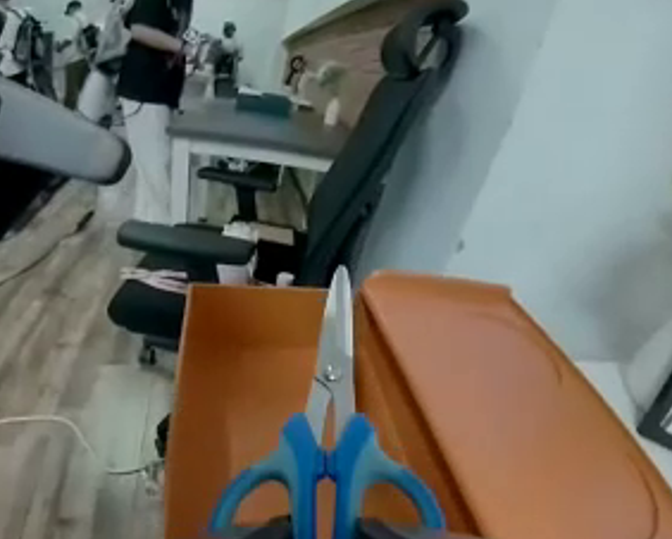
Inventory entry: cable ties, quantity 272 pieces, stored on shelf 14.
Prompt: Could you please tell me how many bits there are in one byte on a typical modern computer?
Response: Eight bits

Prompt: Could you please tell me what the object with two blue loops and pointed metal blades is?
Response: A pair of scissors

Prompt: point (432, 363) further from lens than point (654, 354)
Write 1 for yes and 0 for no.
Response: 0

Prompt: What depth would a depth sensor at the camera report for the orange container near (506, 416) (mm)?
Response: 195 mm

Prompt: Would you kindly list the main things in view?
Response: There are blue-handled scissors, an open orange box with its lid, a black office chair, a desk and some people standing in the background.

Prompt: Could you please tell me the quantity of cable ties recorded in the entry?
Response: 272 pieces

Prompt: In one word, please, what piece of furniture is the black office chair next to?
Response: Desk

